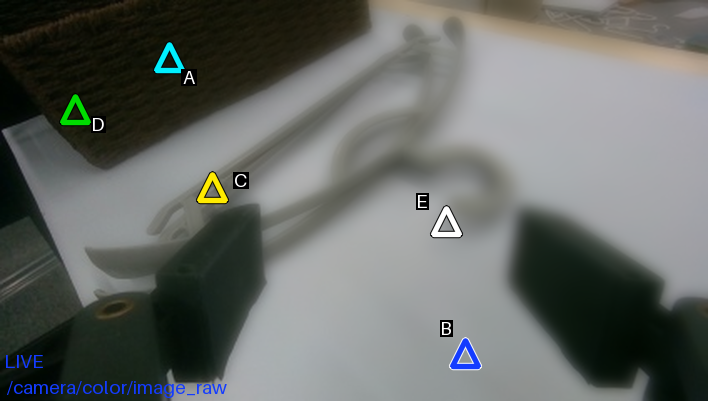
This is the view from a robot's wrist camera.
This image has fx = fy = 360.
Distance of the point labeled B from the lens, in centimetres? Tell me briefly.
The depth is 19.2 cm.

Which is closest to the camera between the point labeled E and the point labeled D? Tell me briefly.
The point labeled E is closer to the camera.

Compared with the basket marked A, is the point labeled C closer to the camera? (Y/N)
Y

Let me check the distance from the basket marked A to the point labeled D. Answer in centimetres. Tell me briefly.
Somewhere around 9.2 cm.

